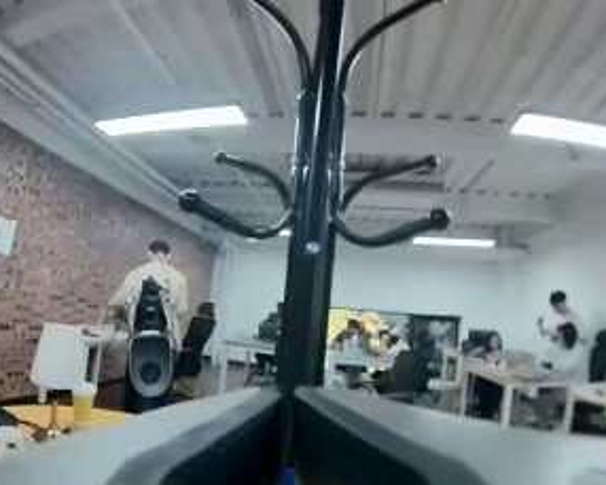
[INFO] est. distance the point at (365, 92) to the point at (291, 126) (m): 0.7
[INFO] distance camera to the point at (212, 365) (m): 4.7
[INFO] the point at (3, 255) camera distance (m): 1.8
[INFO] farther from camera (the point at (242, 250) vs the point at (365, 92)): point at (242, 250)
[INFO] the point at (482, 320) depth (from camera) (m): 4.7
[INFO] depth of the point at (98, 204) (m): 2.9
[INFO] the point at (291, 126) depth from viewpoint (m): 2.6
